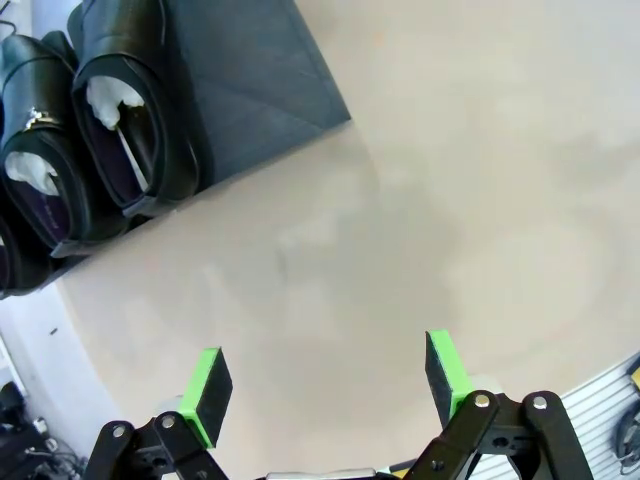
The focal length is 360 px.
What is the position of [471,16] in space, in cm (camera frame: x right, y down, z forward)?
(16.4, -25.4, 32.1)

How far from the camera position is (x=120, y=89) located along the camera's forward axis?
24.4cm

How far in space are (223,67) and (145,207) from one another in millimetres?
138

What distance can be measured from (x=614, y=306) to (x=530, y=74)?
0.296m

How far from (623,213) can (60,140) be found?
1.927 ft

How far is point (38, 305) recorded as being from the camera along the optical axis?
155.6 cm

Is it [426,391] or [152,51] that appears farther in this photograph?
[426,391]

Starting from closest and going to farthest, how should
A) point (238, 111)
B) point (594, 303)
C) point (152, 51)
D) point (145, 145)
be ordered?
point (152, 51), point (145, 145), point (238, 111), point (594, 303)

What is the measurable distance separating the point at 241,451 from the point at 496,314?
370mm

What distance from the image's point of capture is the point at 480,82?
333 mm

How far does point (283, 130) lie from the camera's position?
302 mm

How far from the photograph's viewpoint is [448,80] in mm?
337

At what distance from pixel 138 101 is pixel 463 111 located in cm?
31.0

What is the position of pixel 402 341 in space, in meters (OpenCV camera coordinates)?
(0.087, 0.104, 0.382)

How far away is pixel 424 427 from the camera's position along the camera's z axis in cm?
39.3

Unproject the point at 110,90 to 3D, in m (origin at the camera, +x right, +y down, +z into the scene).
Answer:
(-0.171, -0.125, 0.239)

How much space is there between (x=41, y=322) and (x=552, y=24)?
233.8cm

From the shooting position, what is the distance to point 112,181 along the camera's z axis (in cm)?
24.6

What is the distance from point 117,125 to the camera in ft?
0.856

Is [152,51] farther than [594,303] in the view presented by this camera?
No

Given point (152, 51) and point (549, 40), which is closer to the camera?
point (152, 51)

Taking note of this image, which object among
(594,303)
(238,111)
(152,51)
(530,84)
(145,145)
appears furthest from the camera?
(594,303)

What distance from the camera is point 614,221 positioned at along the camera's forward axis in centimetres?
33.0
